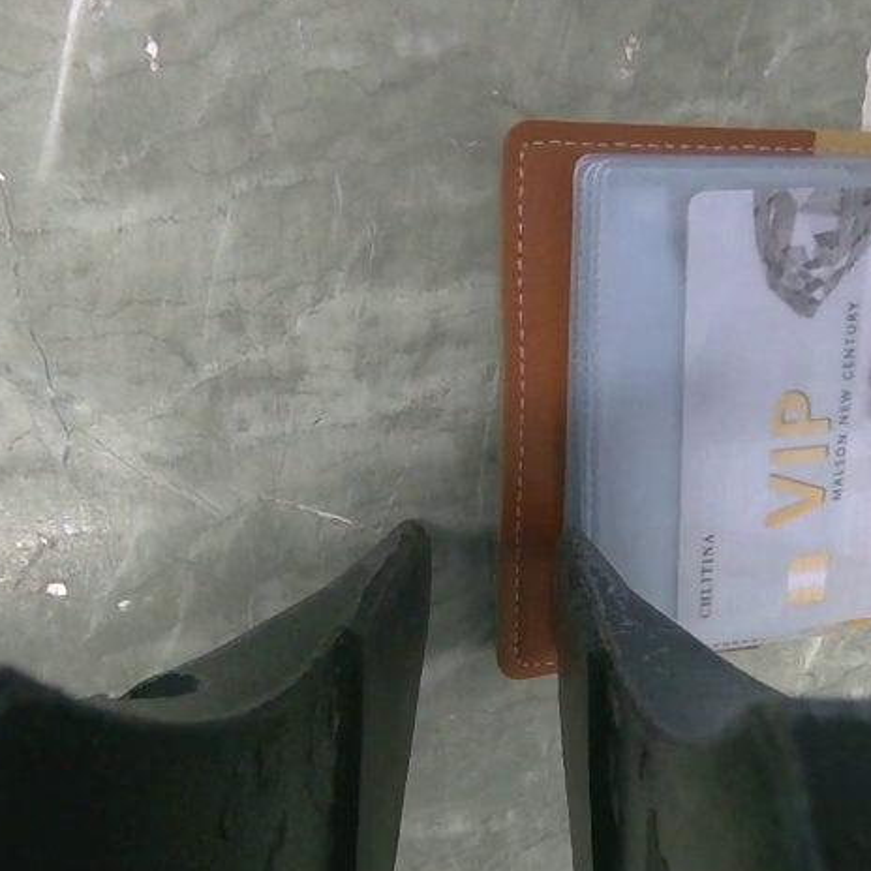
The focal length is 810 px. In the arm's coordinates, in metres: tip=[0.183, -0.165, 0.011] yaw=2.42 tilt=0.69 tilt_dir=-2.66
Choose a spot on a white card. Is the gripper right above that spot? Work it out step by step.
White card: pixel (821, 265)
Going straight down, the gripper lands at: (481, 526)
Error right in the picture ≈ 0.059 m
Error up in the picture ≈ 0.049 m
Picture right, in the arm's axes = (cos(yaw), sin(yaw)) = (cos(2.42), sin(2.42)) = (-0.751, 0.661)
Picture up, in the arm's axes = (-sin(yaw), cos(yaw)) = (-0.661, -0.751)
Move = error right · picture right + error up · picture up = 0.059 · (-0.751, 0.661) + 0.049 · (-0.661, -0.751) = (-0.077, 0.002) m
New position = tip + move = (0.183, -0.165) + (-0.077, 0.002) = (0.106, -0.163) m
Length of the move = √((-0.077)² + 0.002²) = 0.077 m
Lined up (within 0.02 m)? 0.077 ≥ 0.02, so no
